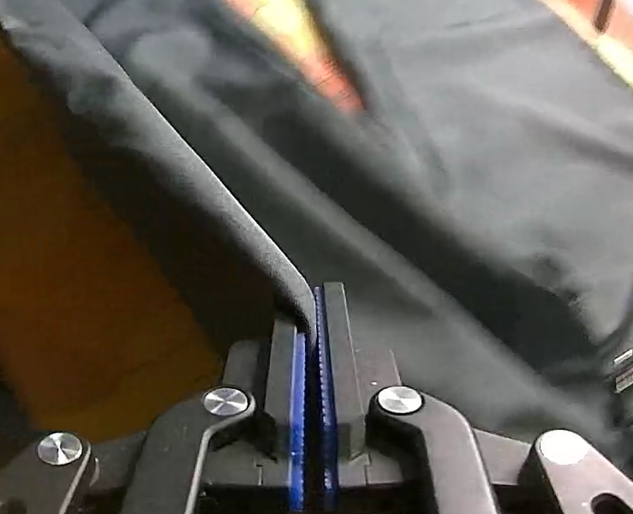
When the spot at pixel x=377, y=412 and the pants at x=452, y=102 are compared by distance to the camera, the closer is the spot at pixel x=377, y=412.
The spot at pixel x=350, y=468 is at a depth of 7.4 cm.
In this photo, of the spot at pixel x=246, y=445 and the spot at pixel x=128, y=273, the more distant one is the spot at pixel x=128, y=273.
